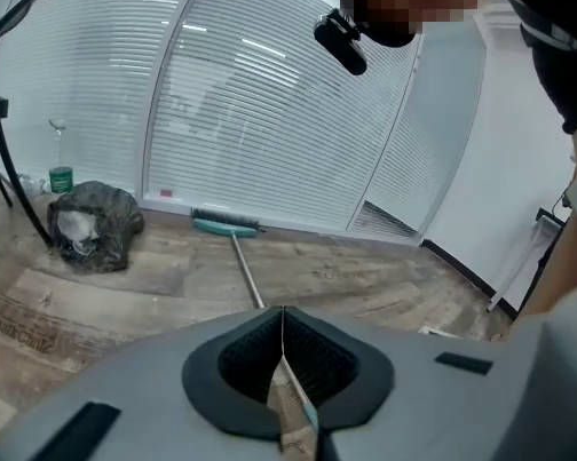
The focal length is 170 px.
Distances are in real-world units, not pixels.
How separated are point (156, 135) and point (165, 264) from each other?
50.7 centimetres

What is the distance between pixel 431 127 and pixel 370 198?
72.4cm

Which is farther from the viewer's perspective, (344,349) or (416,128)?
(416,128)

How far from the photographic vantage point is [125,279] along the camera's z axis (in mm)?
320

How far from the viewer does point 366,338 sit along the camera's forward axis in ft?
0.215

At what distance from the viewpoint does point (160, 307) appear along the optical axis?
0.313 m

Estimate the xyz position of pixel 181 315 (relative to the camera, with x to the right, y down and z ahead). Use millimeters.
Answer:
(-232, 189, 321)

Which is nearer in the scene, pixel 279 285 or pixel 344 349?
pixel 344 349

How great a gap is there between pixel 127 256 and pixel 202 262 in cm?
21.7

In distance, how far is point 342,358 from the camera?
0.195 ft

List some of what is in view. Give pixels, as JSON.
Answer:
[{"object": "green-capped bottle", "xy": [62, 177]}]

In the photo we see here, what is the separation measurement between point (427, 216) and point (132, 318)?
7.143 ft

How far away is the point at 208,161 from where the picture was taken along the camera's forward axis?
25.33 inches

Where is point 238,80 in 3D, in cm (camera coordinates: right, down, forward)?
(-18.8, -57.9, 51.7)

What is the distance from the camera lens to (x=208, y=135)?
0.590 m

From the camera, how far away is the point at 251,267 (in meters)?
0.556

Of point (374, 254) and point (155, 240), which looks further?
point (374, 254)

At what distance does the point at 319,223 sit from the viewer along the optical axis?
3.385 feet
